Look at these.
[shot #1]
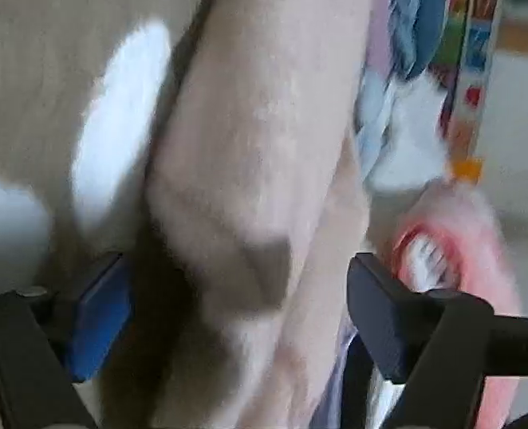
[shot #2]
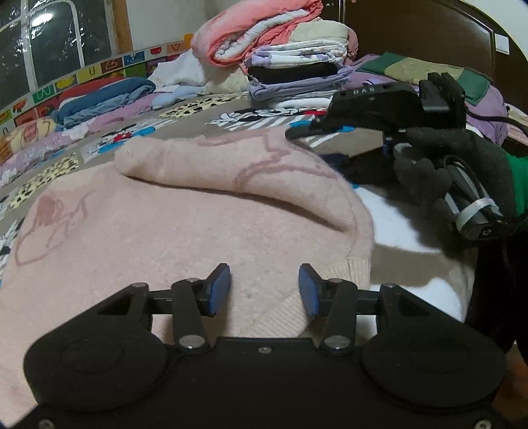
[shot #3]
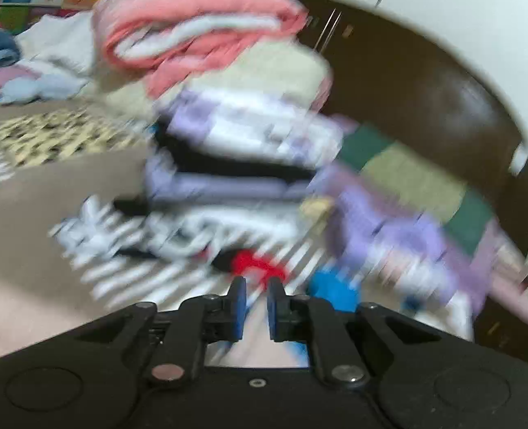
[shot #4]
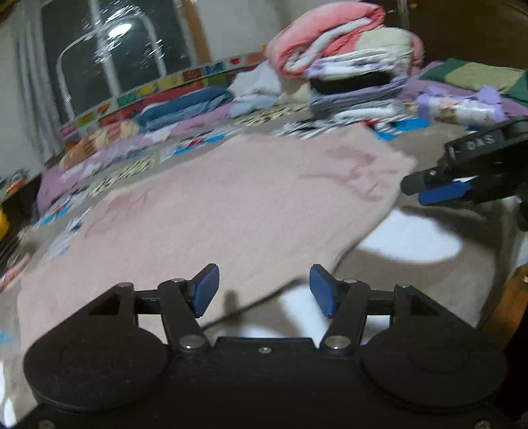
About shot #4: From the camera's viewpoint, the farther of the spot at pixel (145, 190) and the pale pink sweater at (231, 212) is the spot at pixel (145, 190).
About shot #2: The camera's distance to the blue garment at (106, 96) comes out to ninety-nine centimetres.
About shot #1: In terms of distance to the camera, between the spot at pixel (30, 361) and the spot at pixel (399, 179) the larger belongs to the spot at pixel (399, 179).
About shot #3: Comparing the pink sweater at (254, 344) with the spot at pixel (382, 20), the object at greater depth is the spot at pixel (382, 20).
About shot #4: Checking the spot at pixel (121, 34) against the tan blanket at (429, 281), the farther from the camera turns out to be the spot at pixel (121, 34).
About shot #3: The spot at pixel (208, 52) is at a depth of seventy-two centimetres.
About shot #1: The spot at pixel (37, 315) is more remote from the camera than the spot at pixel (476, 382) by two centimetres.
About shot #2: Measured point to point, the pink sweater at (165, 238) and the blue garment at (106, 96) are one hundred twenty-six centimetres apart.
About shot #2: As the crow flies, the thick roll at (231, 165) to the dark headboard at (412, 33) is one hundred eight centimetres.
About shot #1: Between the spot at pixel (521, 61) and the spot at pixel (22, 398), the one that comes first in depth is the spot at pixel (22, 398).
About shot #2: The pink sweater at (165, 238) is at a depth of twenty-two centimetres.
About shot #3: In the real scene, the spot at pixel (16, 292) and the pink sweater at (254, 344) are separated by twenty-five centimetres, point to point.
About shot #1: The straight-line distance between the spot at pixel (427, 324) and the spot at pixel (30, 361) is seven centimetres.
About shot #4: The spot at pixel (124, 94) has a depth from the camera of one hundred forty-four centimetres.
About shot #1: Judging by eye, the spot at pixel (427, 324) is eleven centimetres from the camera.
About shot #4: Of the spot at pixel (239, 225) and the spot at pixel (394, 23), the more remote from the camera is the spot at pixel (394, 23).
